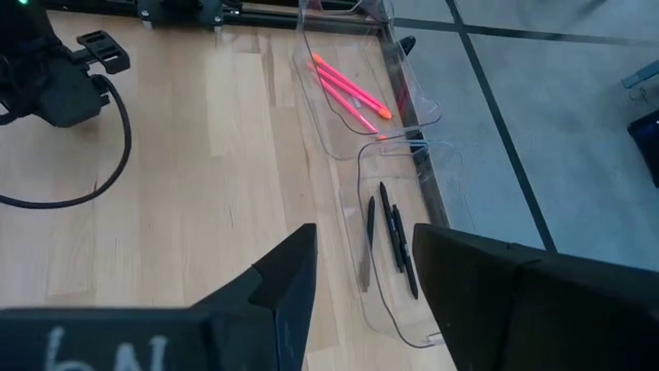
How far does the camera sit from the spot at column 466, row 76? Approx. 225.8 cm.
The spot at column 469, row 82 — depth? Approx. 224.3 cm.
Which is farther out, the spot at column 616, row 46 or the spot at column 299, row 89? The spot at column 616, row 46.
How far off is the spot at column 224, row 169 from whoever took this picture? Approx. 48.2 cm.
